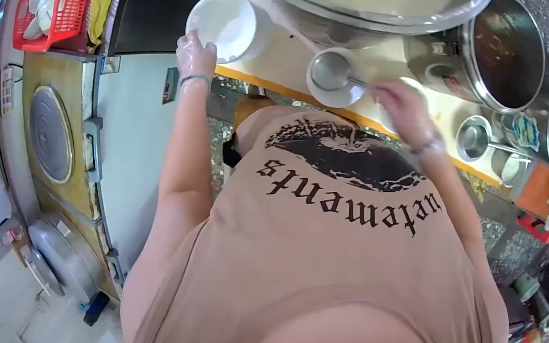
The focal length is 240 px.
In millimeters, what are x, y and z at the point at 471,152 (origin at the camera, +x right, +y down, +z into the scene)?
(742, -60, 697)

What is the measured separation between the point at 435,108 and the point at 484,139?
0.858 ft

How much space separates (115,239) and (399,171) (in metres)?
1.223

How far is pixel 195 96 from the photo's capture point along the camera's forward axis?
0.384 metres

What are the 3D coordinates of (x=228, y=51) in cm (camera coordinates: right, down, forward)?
(-11.1, -27.5, 50.9)

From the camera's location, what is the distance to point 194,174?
367 millimetres

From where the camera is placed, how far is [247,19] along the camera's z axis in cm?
47.0

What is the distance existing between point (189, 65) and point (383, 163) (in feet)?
1.199

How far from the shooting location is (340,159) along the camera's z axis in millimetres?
242

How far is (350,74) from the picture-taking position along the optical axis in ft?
2.093

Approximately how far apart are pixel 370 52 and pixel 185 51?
0.507m

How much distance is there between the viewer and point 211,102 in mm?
1399

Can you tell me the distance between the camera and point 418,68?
597 millimetres

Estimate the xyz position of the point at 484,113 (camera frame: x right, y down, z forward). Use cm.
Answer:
(73.6, -19.7, 60.1)

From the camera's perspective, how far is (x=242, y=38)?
48.8 cm

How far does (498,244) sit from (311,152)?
2.481m

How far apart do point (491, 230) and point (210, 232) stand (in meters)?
2.433

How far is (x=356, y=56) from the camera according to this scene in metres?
0.613
